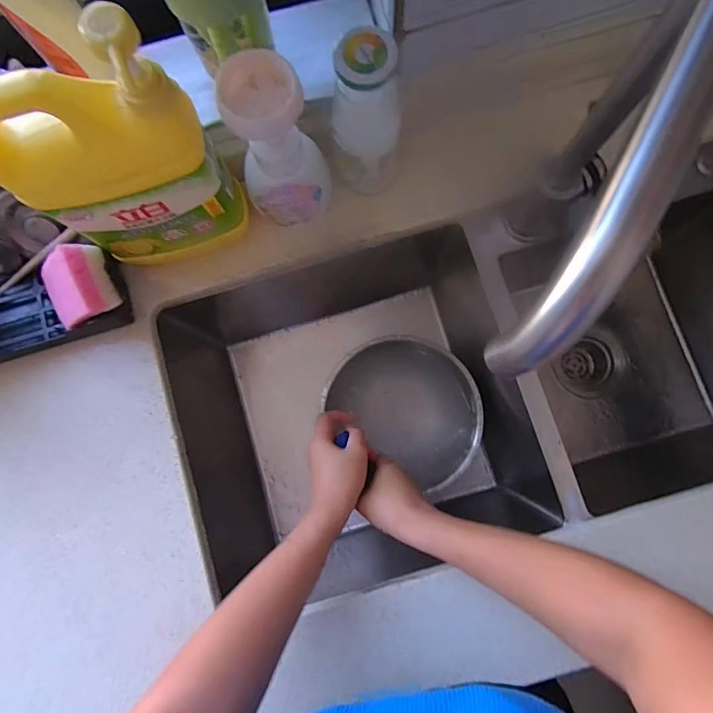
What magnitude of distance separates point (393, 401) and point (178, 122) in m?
0.426

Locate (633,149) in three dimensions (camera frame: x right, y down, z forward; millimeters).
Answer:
(102, -76, 158)

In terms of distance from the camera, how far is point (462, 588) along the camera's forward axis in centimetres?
42.1

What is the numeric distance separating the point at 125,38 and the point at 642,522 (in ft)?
1.888

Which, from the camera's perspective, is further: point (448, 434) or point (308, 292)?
point (308, 292)

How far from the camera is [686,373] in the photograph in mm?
637

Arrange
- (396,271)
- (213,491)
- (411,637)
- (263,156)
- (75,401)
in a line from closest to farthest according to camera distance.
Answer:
(263,156), (411,637), (75,401), (213,491), (396,271)

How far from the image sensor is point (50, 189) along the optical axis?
322 mm

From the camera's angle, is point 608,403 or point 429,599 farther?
point 608,403

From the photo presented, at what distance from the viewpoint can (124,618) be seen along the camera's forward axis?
438 mm

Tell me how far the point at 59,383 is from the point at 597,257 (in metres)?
0.527

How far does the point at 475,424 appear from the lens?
23.17 inches

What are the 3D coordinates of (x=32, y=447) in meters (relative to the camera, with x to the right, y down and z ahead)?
(-0.355, 0.100, 0.471)

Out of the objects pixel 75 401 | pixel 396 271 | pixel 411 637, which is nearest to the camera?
pixel 411 637

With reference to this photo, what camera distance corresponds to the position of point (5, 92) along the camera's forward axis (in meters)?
0.267

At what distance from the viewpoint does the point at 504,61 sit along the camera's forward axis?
0.433 meters

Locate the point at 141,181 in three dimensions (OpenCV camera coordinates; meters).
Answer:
(-0.167, -0.136, 0.335)

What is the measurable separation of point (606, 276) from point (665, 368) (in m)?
0.611

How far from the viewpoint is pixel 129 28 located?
0.243m

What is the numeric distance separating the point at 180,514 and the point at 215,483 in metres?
0.151

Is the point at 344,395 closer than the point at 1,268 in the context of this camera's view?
No

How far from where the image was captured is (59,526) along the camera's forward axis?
45.4cm

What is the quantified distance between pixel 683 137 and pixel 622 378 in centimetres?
58.1
